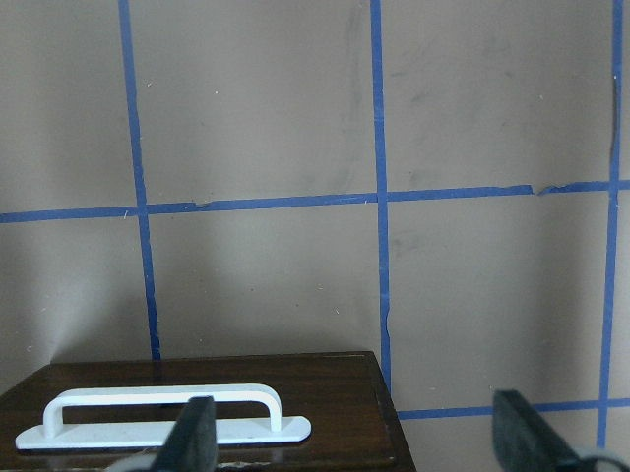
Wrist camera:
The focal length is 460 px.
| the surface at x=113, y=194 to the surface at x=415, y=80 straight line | 12.2 inches. |
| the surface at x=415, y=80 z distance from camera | 17.0 inches. |
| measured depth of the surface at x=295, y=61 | 16.9 inches. |
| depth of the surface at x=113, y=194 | 17.6 inches. |
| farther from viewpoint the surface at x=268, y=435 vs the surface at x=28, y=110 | The surface at x=28, y=110. |
